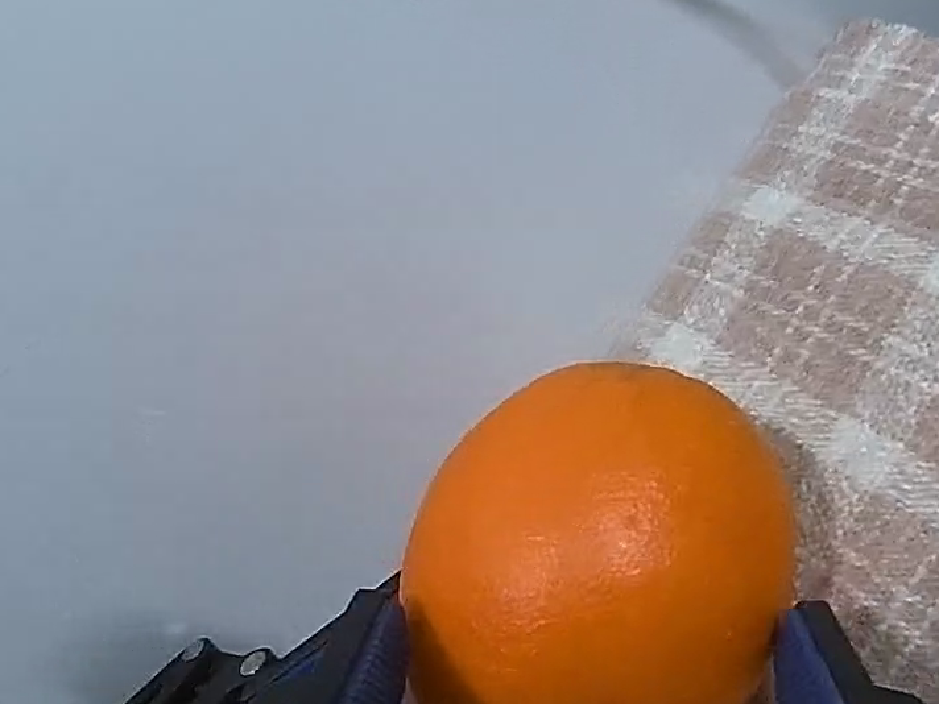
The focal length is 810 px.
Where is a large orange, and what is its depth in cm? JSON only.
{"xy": [602, 549], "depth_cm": 10.3}
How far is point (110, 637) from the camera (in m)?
0.150
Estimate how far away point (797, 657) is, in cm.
10.5
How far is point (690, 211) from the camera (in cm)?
18.4
